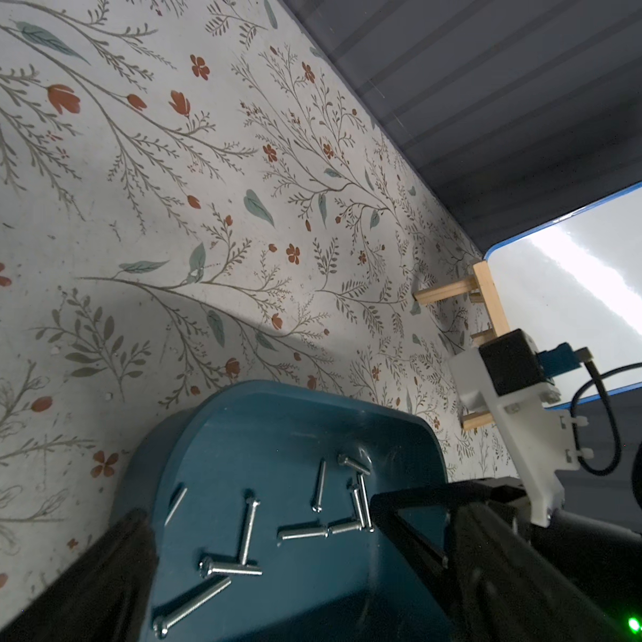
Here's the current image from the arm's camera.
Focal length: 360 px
> What's the remaining forward stroke to the thin screw at 319,496?
11.5 centimeters.
> teleop check: sideways distance from claw to the longer screw at 251,500?
Left by 3.0 centimeters.
> sideways offset the thin screw at 319,496 vs gripper
Right by 1.3 centimeters.
> Find the depth of the longer screw at 251,500.
21.5 centimeters.
> Which way is the small wooden easel from the gripper, left or right?
Right.
> Along the gripper's forward direction, how far do the fingertips have left to the small wooden easel?
30.8 centimeters.
